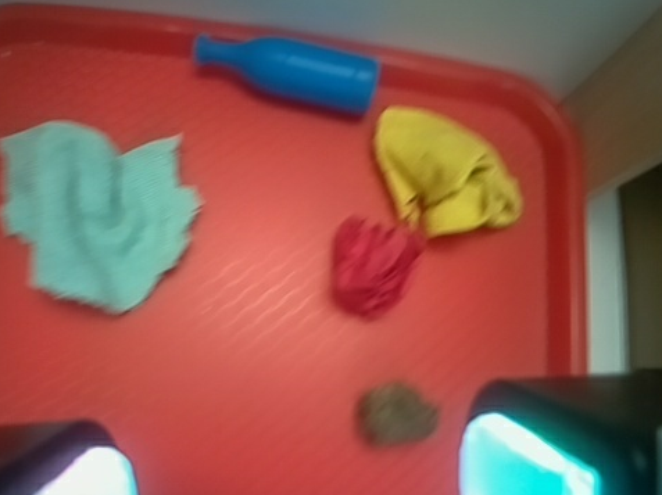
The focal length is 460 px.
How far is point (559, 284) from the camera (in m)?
0.275
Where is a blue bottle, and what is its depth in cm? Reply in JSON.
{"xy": [290, 68], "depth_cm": 27.4}
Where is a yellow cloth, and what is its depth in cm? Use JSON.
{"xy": [451, 185], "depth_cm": 24.8}
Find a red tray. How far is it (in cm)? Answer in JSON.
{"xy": [229, 383], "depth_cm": 25.4}
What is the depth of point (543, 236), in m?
0.288
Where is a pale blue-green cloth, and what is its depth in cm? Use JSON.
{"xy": [102, 216], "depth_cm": 25.4}
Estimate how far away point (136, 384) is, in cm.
25.0
